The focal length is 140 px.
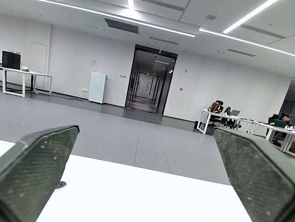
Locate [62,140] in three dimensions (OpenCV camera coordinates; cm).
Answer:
(-4.7, 1.2, 7.8)

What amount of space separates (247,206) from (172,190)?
374 millimetres

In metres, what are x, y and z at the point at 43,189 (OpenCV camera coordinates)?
(-0.047, 0.032, 0.064)

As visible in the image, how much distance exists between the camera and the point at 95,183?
372 mm

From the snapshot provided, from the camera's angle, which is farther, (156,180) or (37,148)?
(156,180)

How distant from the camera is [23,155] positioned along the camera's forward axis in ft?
0.17

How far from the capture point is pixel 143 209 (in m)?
0.32

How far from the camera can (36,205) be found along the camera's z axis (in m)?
0.06

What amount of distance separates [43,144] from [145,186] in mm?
381

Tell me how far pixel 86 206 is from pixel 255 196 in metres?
0.33

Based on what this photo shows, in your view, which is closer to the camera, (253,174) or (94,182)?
(253,174)

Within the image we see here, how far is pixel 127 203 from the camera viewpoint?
1.078 ft

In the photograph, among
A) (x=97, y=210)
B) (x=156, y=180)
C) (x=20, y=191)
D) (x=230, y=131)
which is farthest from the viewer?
(x=156, y=180)

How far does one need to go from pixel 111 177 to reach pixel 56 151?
0.37m

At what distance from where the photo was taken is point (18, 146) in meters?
0.06

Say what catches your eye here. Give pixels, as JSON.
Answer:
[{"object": "monitor", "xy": [10, 60]}, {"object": "white ceiling", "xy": [152, 14]}, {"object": "wide doorway", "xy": [150, 81]}, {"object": "corridor", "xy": [149, 94]}]

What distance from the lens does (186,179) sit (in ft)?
1.53

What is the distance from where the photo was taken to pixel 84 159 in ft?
1.51
